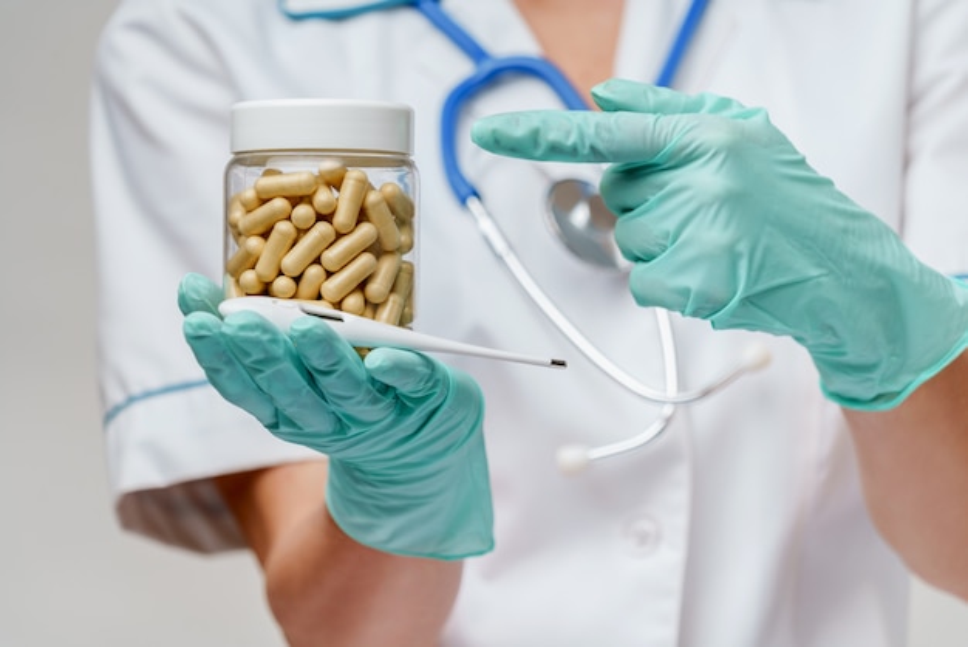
larger in reality the yellow capsule at x=350, y=200 or the white jar lid = white jar lid
the white digital thermometer at x=370, y=328 long side (mm) = 119
the stethoscope chest piece len (mm) = 46
the yellow capsule at x=350, y=200 measured width (mm) = 8
